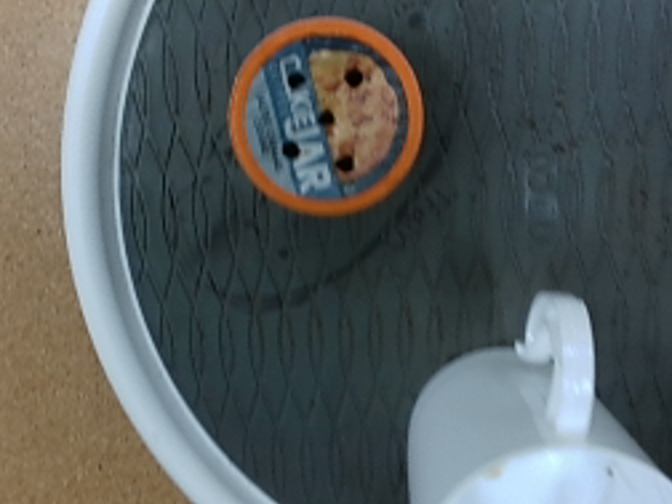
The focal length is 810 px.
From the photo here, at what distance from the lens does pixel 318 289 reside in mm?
269

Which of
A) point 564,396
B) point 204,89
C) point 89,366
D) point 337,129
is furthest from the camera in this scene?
point 89,366

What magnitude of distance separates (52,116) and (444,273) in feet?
0.855

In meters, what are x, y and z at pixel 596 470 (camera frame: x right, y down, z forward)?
(0.083, 0.070, 0.265)

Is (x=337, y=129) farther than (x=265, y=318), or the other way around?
(x=265, y=318)

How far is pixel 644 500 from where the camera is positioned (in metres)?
0.237

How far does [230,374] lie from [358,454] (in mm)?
52

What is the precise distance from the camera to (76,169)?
251 mm

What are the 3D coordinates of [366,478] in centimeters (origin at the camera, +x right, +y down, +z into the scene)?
(1.1, 7.8, 28.3)

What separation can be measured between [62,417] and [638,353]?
33.4 centimetres

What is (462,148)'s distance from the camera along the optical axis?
25.7cm

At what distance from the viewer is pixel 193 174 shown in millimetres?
261

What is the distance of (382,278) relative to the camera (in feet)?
0.878

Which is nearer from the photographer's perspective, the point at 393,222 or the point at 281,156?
the point at 281,156

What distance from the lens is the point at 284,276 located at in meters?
0.268

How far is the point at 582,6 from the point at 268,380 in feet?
0.507

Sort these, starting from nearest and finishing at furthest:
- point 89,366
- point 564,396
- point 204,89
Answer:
point 564,396 < point 204,89 < point 89,366

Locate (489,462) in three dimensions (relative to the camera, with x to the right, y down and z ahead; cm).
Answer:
(3.6, 4.9, 19.4)

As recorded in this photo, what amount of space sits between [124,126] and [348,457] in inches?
5.26

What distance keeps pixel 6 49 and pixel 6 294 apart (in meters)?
0.134

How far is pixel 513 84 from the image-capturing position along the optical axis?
252mm

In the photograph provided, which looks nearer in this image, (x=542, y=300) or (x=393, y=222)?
(x=542, y=300)

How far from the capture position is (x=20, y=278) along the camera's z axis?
0.454 m
